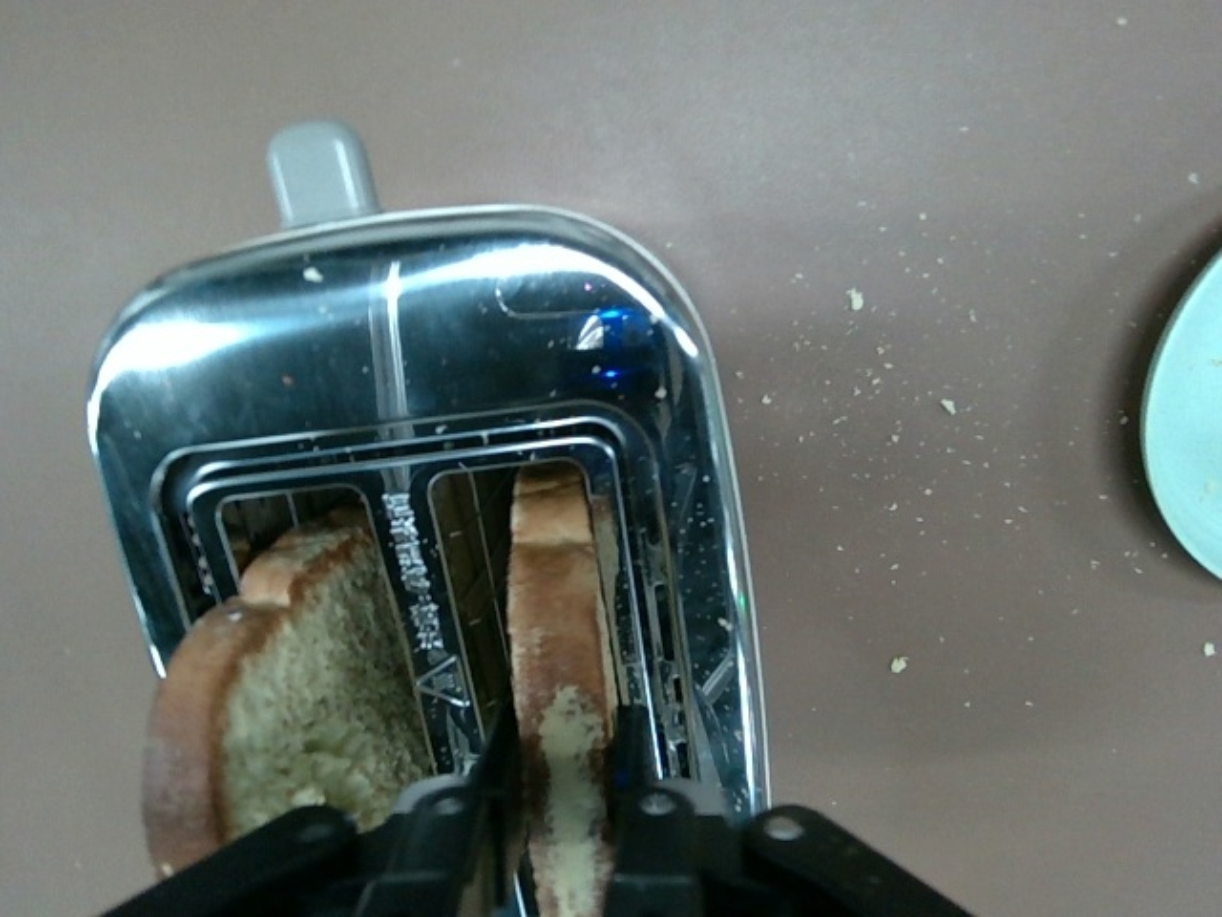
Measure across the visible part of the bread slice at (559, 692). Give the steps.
True size ≈ 1.8 cm
Edge pixels: (515, 696), (614, 689)
Size in pixels = √((614 - 515)² + (696 - 689)²) = 99 px
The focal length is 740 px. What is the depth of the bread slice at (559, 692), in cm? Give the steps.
Distance = focal length × true size / size in pixels = 740 × 1.8 / 99 = 13.5 cm
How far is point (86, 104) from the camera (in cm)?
31.8
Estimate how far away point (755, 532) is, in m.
0.358
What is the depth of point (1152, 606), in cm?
35.9
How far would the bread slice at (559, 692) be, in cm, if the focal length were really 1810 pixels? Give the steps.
Distance = focal length × true size / size in pixels = 1810 × 1.8 / 99 = 32.9 cm
